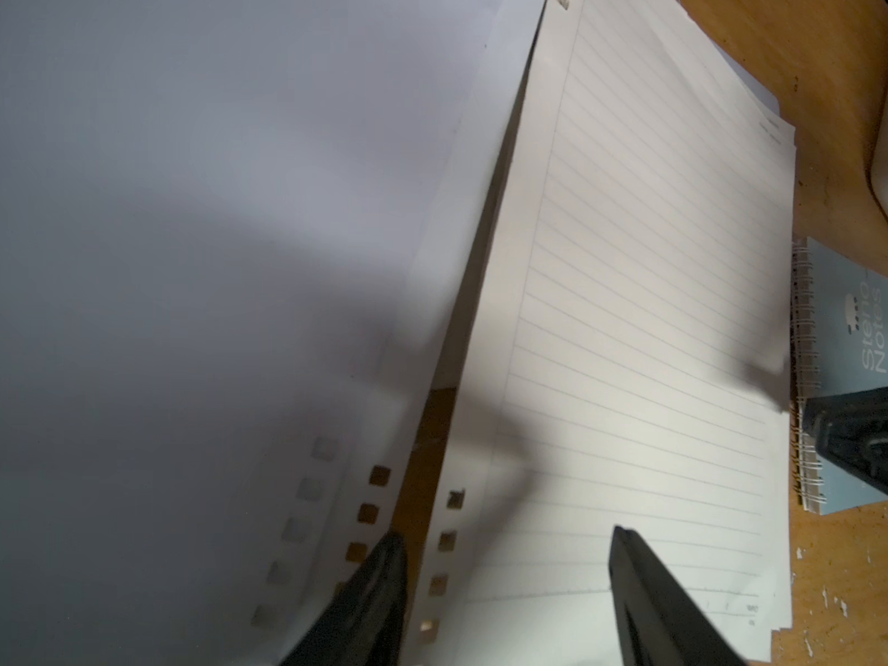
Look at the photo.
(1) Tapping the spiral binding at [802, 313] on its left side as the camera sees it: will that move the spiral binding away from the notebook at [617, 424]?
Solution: yes
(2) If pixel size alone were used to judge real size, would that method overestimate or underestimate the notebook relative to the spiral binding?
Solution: overestimate
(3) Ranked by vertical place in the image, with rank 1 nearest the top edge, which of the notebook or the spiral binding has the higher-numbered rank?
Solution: the notebook
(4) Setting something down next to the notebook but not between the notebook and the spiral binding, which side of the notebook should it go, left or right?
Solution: left
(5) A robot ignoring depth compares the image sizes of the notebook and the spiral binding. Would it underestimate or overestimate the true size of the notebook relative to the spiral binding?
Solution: overestimate
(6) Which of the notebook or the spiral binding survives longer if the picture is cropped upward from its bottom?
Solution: the spiral binding
